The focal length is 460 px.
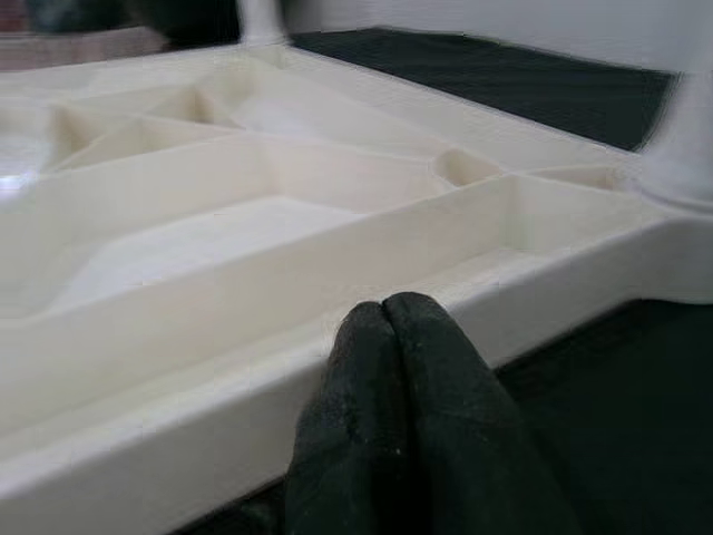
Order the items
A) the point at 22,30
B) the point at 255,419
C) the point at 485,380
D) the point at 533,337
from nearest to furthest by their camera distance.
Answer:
the point at 485,380 < the point at 255,419 < the point at 533,337 < the point at 22,30

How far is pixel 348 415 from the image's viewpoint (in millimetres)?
62

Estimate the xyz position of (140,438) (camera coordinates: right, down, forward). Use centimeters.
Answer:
(-3.8, 3.0, 7.9)

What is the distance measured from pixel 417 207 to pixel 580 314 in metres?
0.059

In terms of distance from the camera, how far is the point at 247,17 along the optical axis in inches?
18.24

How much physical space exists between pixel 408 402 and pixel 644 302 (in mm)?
116

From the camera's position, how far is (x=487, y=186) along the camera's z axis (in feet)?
0.513

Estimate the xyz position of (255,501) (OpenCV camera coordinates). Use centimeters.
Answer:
(-2.3, 5.0, 9.7)

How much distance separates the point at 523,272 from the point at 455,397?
0.062 m

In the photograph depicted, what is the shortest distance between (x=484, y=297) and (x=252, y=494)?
0.224 ft

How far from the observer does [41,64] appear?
0.935 metres

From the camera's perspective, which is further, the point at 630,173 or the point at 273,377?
the point at 630,173

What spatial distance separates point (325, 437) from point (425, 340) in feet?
0.073

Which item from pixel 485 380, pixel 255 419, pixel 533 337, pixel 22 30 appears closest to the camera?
pixel 485 380

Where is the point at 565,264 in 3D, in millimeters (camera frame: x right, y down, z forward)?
(54, 0, 120)

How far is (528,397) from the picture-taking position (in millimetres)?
120

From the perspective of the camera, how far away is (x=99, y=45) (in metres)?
0.956

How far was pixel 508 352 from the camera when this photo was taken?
0.125 meters

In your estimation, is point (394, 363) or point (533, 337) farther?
point (533, 337)

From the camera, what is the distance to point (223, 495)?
0.094 m

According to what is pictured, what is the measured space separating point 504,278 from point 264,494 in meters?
0.074

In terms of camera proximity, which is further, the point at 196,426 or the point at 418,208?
the point at 418,208

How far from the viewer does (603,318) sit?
14.2cm
